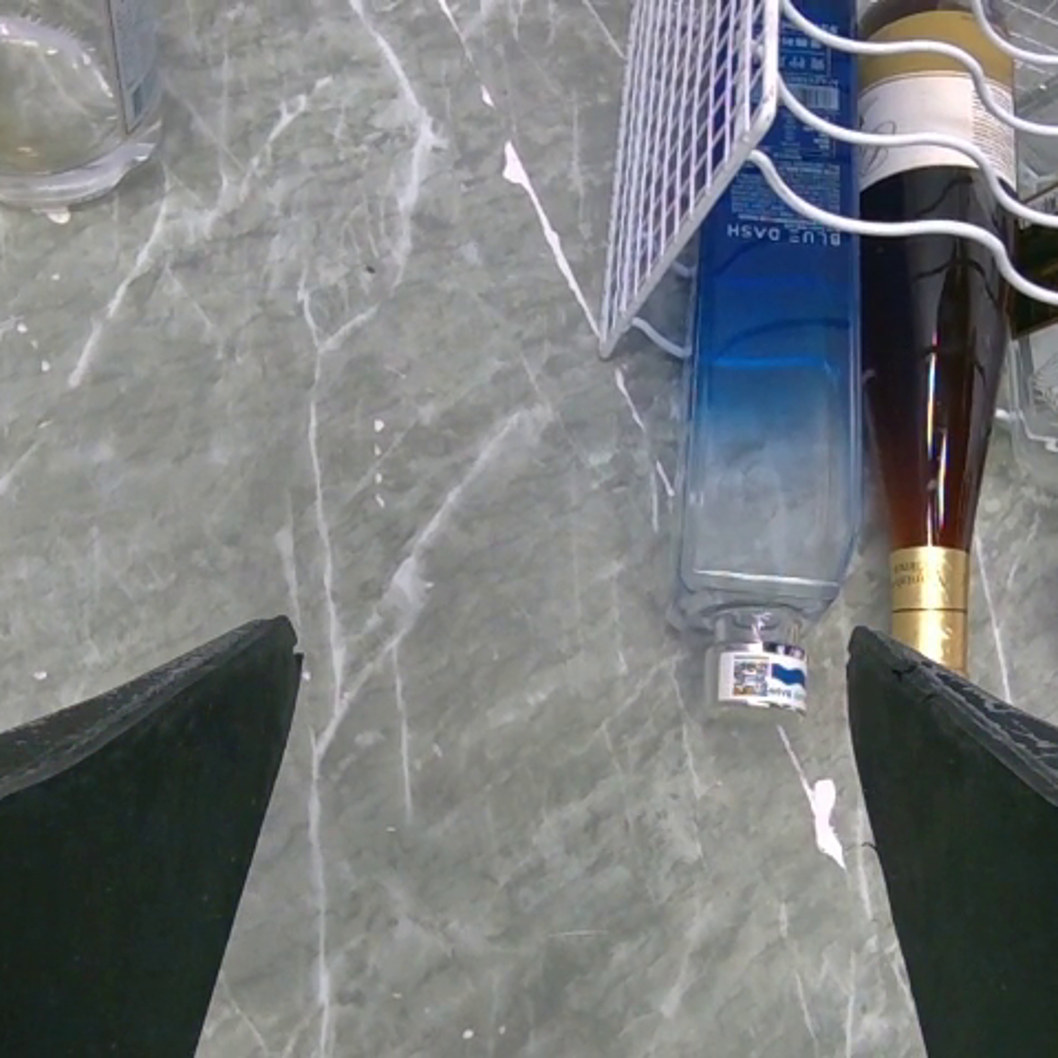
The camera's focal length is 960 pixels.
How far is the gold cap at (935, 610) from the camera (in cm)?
35.5
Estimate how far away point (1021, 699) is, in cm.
41.3
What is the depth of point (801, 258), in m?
0.346
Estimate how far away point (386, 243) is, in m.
0.377
